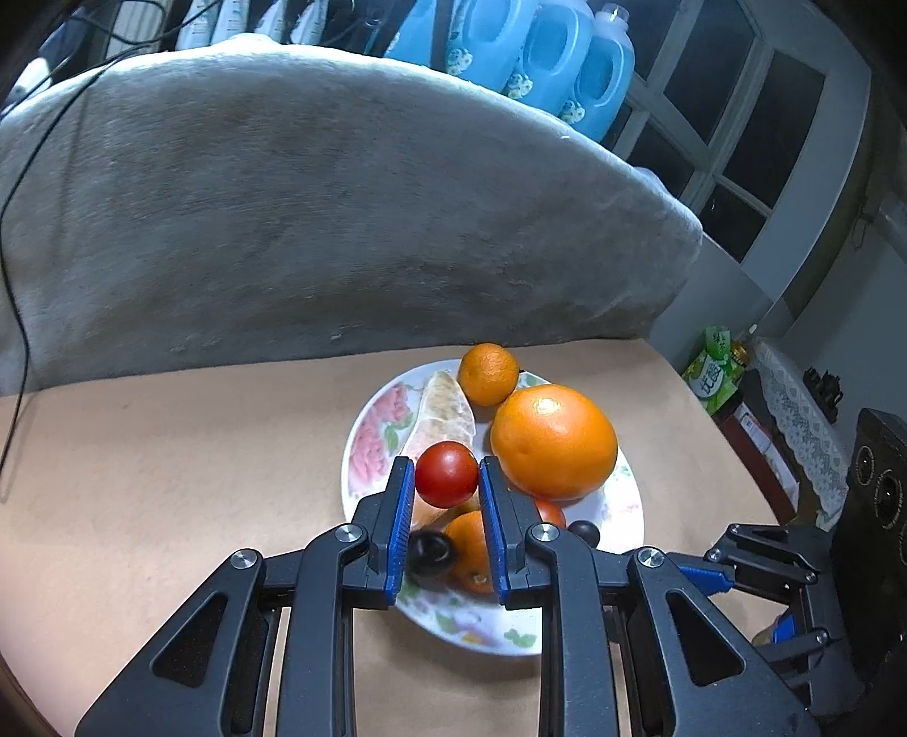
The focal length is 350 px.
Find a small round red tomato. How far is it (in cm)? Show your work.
Location: (445, 469)
Opposite edges: (446, 441), (446, 508)
Size in pixels = 508 − 441 = 67 px
Real size ≈ 2.5 cm
Distance from the camera = focal length × real size ÷ size in pixels = 350 × 2.5 ÷ 67 = 13.1 cm
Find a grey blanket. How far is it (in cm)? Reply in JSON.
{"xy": [244, 200], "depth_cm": 12.7}
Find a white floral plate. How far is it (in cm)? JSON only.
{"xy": [474, 623], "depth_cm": 12.2}
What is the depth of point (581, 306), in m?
0.302
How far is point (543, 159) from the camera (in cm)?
17.3
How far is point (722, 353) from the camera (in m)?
0.536
